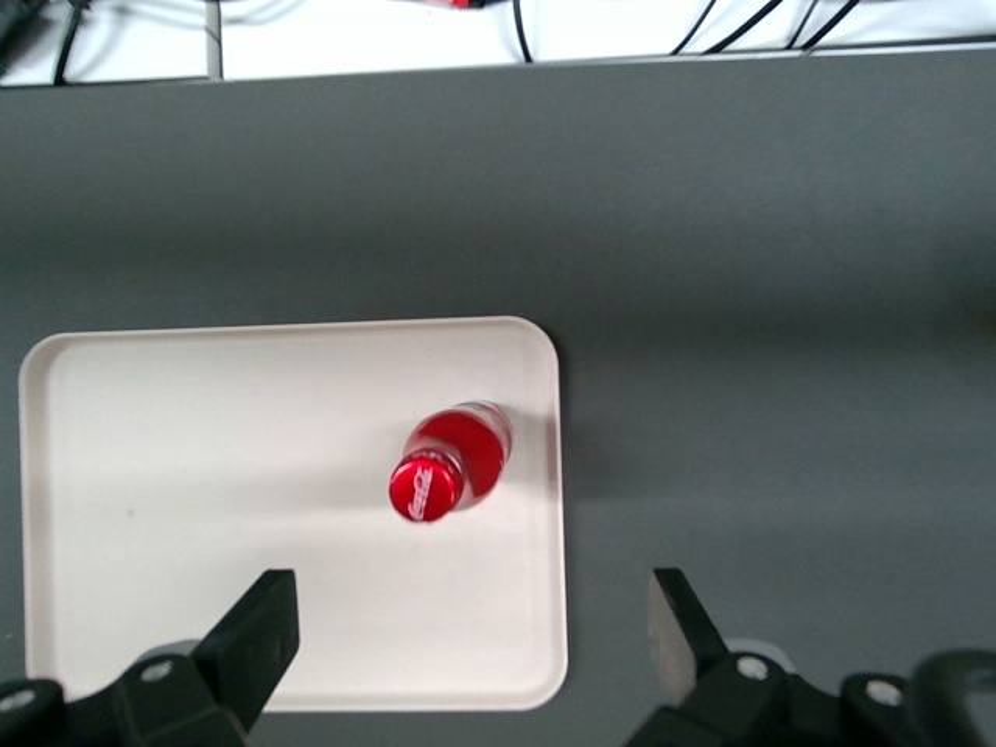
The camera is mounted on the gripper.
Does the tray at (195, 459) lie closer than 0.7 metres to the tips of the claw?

yep

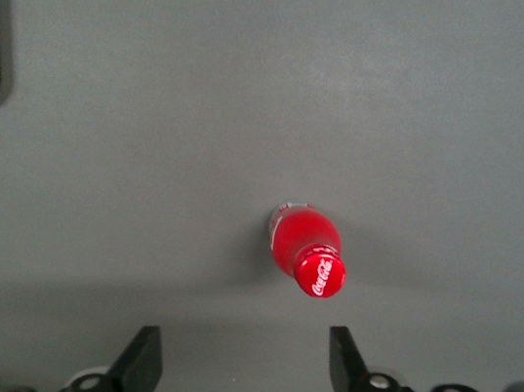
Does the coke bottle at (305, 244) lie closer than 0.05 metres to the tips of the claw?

nope

